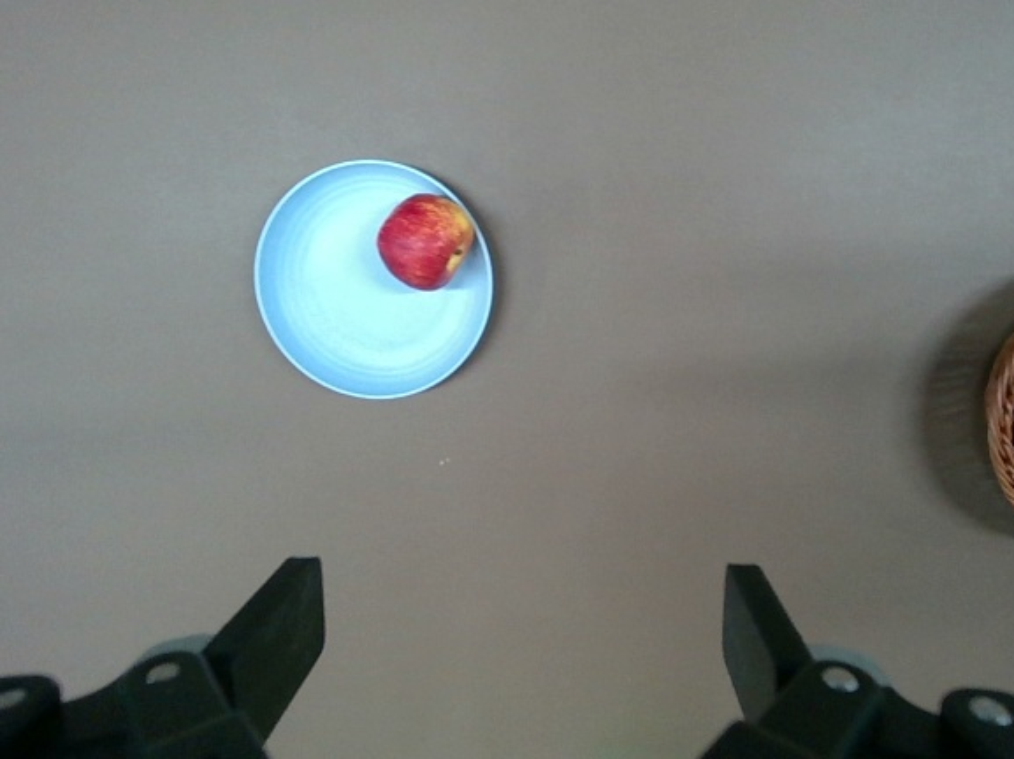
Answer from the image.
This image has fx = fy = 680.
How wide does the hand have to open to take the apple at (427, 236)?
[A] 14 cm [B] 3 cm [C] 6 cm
[C] 6 cm
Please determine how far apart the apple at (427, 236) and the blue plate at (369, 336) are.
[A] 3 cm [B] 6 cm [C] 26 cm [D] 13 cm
[D] 13 cm
